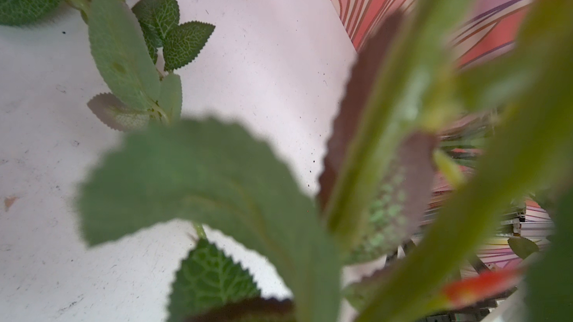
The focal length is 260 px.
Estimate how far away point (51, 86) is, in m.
0.14
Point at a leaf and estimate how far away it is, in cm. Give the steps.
Position in the image: (188, 36)
Endpoints: (165, 69), (198, 21)
Apparent span = sqrt((198 - 165)^2 + (69 - 21)^2) = 58 px
Actual span ≈ 3.4 cm
Depth = focal length * actual span / apparent span = 260 * 3.4 / 58 = 15.2 cm
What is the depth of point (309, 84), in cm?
33.0
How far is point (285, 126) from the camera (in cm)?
29.0
